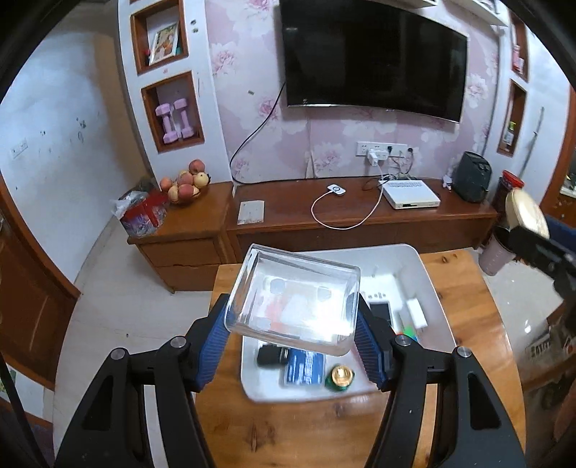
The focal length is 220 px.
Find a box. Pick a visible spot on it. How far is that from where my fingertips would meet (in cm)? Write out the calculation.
Where the fingertips would meet: pixel (288, 298), depth ≈ 13.1 cm
Box: pixel (293, 297), depth ≈ 9.8 cm
Ahead = object depth − fingertip depth = 9.8 − 13.1 = -3.3 cm
Right of the fingertips ≈ 0.3 cm
Down from the fingertips ≈ -0.9 cm
Distance = √(ahead² + right² + down²) = √((-3.3)² + 0.3² + (-0.9)²) = 3.4 cm
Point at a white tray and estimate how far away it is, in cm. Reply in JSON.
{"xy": [430, 288], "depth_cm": 30.7}
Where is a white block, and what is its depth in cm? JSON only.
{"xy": [417, 312], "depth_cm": 31.3}
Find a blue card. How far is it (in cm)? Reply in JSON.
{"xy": [306, 367], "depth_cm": 28.1}
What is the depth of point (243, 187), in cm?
125.0
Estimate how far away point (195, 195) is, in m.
0.932
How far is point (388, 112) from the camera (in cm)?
96.1
